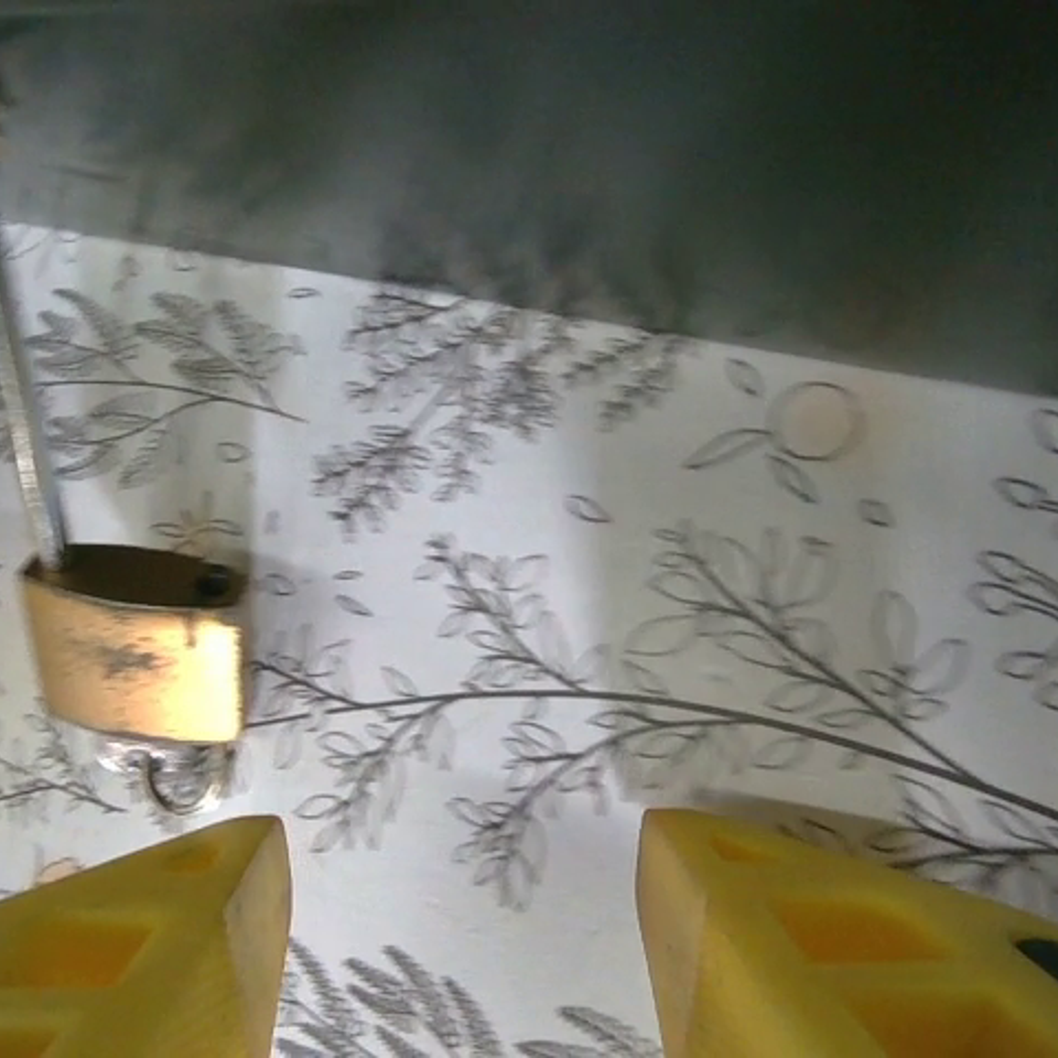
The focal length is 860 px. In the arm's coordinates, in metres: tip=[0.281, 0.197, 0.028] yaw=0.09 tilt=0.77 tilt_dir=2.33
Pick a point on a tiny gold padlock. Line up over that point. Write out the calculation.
Tiny gold padlock: at (139, 651)
Spot straight below the gripper: (530, 829)
Offset right in the picture ≈ -0.047 m
Offset up in the picture ≈ 0.023 m
Picture right, in the arm's axes = (cos(yaw), sin(yaw)) = (cos(0.09), sin(0.09)) = (0.996, 0.090)
Picture up, in the arm's axes = (-sin(yaw), cos(yaw)) = (-0.090, 0.996)
Move = offset right × picture right + offset up × picture up = -0.047 × (0.996, 0.090) + 0.023 × (-0.090, 0.996) = (-0.049, 0.019) m
Goal = tip + move = (0.281, 0.197) + (-0.049, 0.019) = (0.232, 0.216) m
Length of the move = √((-0.049)² + 0.019²) = 0.053 m
Lined up before moving (within 0.02 m)? 0.053 ≥ 0.02, so no
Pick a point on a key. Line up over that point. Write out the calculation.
Key: at (184, 776)
Spot straight below the gripper: (530, 829)
Offset right in the picture ≈ -0.061 m
Offset up in the picture ≈ 0.003 m
Picture right, in the arm's axes = (cos(yaw), sin(yaw)) = (cos(0.09), sin(0.09)) = (0.996, 0.090)
Picture up, in the arm's axes = (-sin(yaw), cos(yaw)) = (-0.090, 0.996)
Move = offset right × picture right + offset up × picture up = -0.061 × (0.996, 0.090) + 0.003 × (-0.090, 0.996) = (-0.061, -0.003) m
Goal = tip + move = (0.281, 0.197) + (-0.061, -0.003) = (0.220, 0.194) m
Length of the move = √((-0.061)² + (-0.003)²) = 0.061 m
Lined up before moving (within 0.02 m)? 0.061 ≥ 0.02, so no
